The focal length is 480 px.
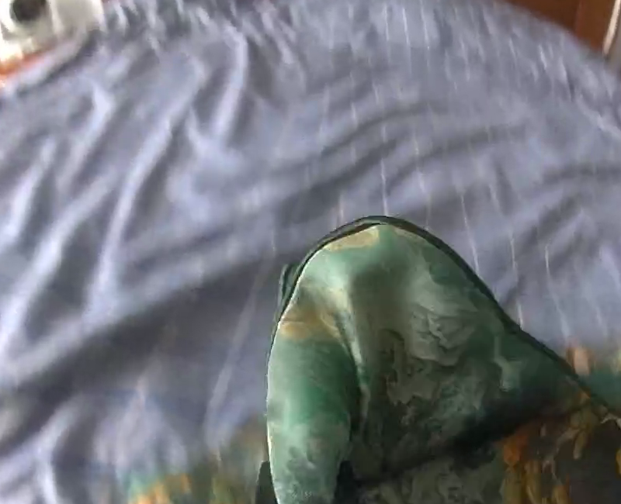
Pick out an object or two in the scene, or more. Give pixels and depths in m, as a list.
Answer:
- bed (149, 189): 0.481 m

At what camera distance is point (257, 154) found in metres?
0.560

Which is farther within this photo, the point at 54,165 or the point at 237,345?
the point at 54,165

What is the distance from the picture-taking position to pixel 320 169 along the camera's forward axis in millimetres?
540

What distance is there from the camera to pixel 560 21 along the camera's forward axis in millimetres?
1374

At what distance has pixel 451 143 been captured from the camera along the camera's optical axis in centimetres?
68.5

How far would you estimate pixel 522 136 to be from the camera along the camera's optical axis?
0.781 meters

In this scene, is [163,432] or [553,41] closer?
[163,432]

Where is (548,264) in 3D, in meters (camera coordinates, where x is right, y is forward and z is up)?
(0.241, 0.448, -0.003)

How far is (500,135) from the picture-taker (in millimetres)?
758

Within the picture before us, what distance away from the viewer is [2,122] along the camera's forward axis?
0.637m

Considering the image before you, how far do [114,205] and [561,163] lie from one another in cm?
65.6

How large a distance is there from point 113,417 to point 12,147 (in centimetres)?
48.7

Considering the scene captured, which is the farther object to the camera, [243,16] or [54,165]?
[243,16]

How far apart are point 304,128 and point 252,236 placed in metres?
0.290

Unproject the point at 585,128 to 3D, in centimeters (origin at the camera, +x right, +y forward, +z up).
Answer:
(59.9, 92.0, 30.4)

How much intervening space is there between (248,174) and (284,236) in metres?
0.136

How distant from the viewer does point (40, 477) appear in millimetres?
217
